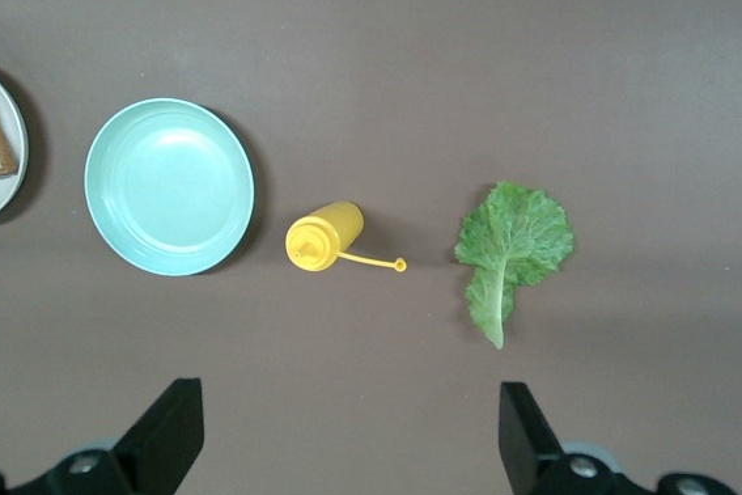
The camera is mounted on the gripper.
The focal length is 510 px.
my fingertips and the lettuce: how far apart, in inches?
Distance from the claw tips to the lettuce is estimated at 15.6 inches.
